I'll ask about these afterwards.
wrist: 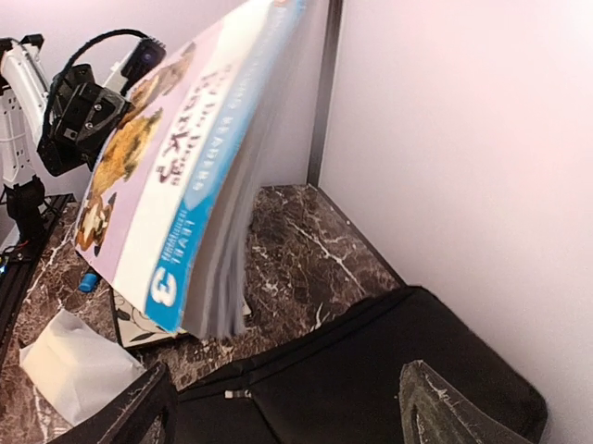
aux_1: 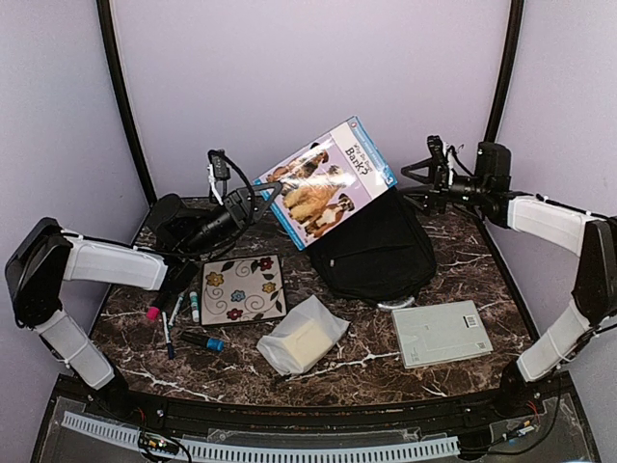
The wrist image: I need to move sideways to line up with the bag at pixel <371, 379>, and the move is 95mm to the right.
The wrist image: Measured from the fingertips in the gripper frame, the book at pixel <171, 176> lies 44mm to the left, 54mm up and 47mm forward.
